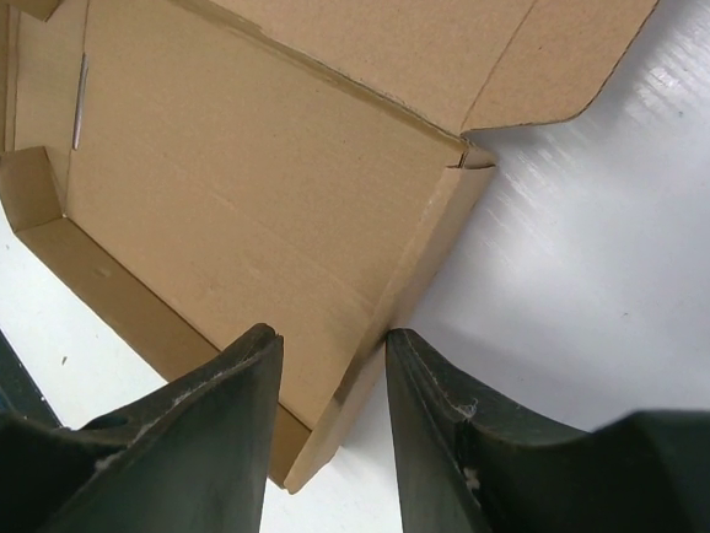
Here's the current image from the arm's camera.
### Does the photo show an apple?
nope

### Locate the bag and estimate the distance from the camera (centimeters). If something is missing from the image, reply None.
None

